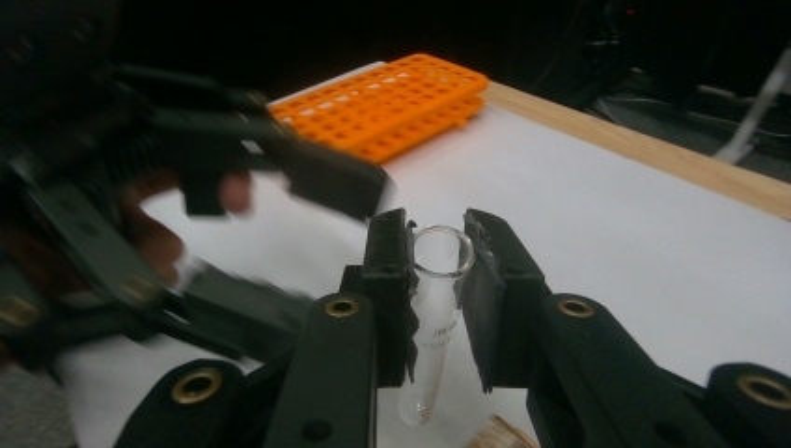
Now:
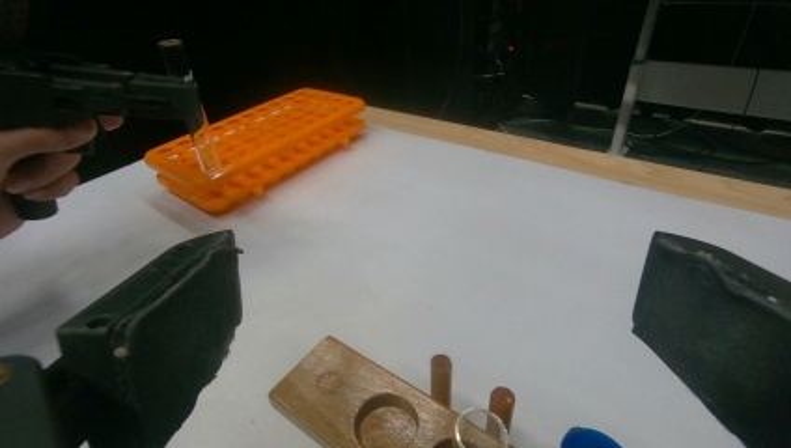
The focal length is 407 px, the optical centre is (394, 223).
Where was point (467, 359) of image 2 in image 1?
hidden
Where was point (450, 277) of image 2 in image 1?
hidden
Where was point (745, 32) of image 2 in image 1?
out of view
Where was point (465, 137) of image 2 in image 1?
[593, 131]
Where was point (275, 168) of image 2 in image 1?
[387, 145]
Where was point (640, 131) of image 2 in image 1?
[775, 129]
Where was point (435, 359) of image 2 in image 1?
out of view
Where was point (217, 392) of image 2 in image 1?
hidden
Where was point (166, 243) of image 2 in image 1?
[275, 213]
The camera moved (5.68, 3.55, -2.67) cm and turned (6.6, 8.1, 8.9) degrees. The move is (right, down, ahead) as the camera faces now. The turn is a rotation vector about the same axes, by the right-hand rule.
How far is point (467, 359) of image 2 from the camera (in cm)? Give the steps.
Match in image 1: hidden, so can't triangulate
Depth ≈ 25.9 cm
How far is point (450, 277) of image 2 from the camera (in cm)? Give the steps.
Match in image 1: hidden, so can't triangulate
Depth ≈ 32.0 cm
